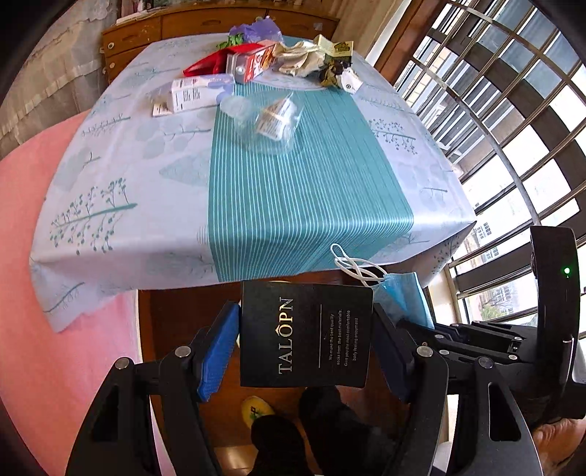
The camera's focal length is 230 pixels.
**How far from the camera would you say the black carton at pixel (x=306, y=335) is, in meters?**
Close to 0.104 m.

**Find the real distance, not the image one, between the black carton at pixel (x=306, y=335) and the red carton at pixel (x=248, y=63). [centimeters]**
They're about 35.2 cm apart.

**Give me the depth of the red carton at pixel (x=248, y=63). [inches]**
9.3 in.

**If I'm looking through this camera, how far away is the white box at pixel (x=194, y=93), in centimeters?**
Somewhere near 20.9 cm.

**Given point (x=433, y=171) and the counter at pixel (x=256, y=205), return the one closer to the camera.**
the counter at pixel (x=256, y=205)

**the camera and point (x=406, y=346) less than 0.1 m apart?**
yes

